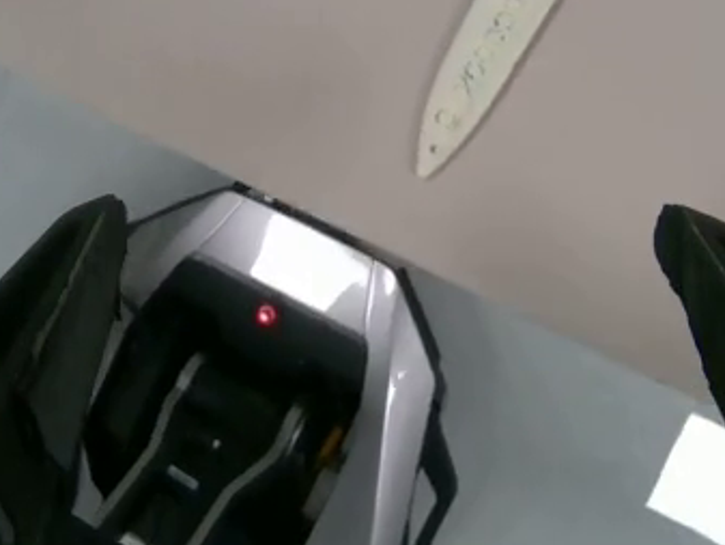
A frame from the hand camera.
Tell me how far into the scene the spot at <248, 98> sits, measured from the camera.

roughly 309 mm

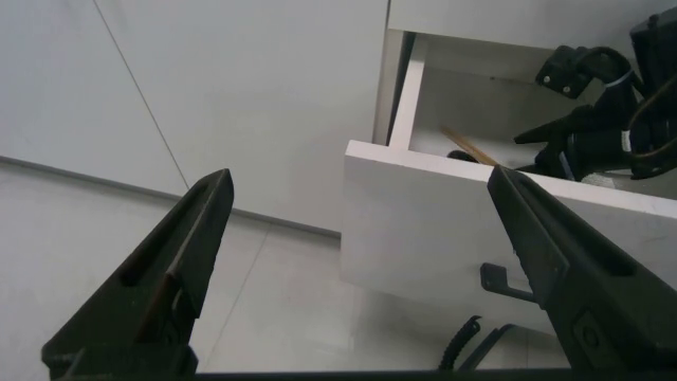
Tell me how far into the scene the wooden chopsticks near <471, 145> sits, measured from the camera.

roughly 508 mm

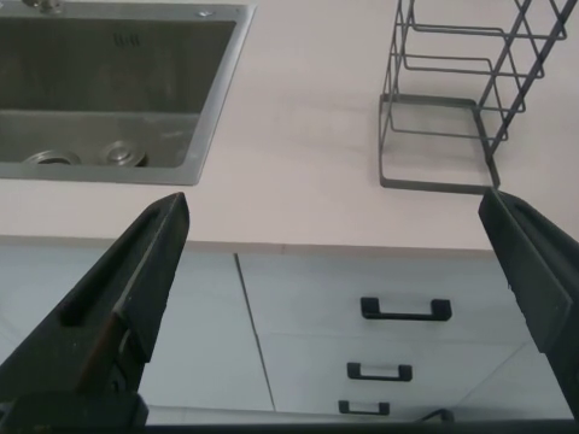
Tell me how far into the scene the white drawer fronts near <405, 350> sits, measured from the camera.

roughly 537 mm

